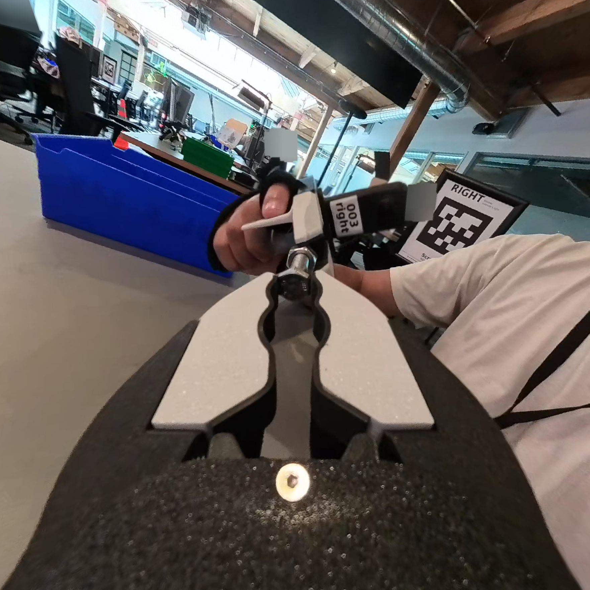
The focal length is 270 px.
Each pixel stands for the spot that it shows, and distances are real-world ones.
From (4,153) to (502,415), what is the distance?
923 millimetres

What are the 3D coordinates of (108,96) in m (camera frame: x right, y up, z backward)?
(-2.785, 2.972, -4.052)

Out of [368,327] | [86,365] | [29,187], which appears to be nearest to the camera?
[368,327]

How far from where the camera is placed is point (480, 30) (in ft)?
9.323

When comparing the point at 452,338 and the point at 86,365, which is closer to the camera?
the point at 86,365

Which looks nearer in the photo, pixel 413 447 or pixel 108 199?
pixel 413 447

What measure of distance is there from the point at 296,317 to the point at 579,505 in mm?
378

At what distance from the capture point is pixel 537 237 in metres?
0.412

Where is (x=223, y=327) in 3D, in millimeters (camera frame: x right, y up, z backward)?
(-24, -11, -91)

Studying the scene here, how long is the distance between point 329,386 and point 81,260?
0.376 metres

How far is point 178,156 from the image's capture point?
1.580m

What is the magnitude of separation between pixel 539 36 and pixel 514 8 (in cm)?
45.5

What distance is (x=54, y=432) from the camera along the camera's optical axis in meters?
0.169

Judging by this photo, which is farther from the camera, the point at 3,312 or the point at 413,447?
the point at 3,312

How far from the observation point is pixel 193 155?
5.172 feet

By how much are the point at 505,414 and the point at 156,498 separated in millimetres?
438

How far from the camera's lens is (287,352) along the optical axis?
34.9 cm

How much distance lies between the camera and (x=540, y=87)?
3.336 metres

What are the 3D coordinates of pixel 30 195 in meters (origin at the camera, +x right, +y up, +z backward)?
(-0.399, 0.150, -0.410)

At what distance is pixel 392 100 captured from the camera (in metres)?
3.901

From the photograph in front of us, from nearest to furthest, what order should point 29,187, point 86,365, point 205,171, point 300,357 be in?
1. point 86,365
2. point 300,357
3. point 29,187
4. point 205,171

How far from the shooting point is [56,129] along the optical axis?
369.1 cm

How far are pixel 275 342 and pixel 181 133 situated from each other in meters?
2.561
